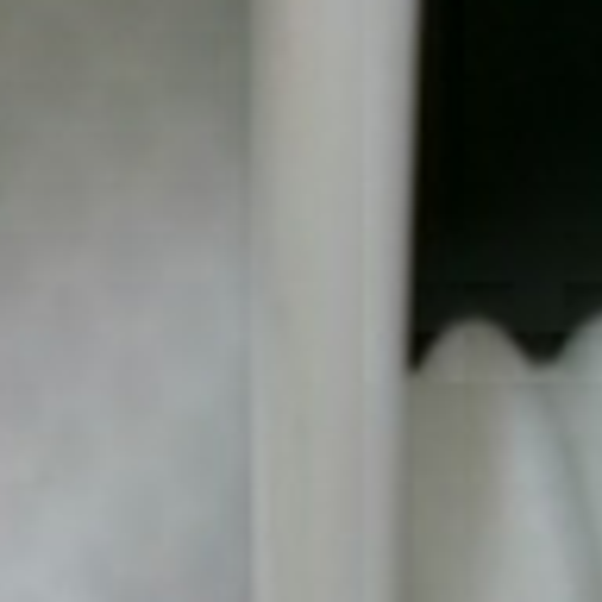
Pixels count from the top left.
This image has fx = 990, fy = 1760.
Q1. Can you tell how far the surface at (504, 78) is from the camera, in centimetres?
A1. 8.8 centimetres

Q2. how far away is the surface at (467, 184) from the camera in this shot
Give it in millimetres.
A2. 89 millimetres

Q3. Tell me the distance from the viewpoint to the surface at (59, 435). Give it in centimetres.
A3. 10.0 centimetres

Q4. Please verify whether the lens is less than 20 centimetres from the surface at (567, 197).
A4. Yes

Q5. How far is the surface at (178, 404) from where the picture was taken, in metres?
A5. 0.101 metres

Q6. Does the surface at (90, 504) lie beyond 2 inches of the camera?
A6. Yes

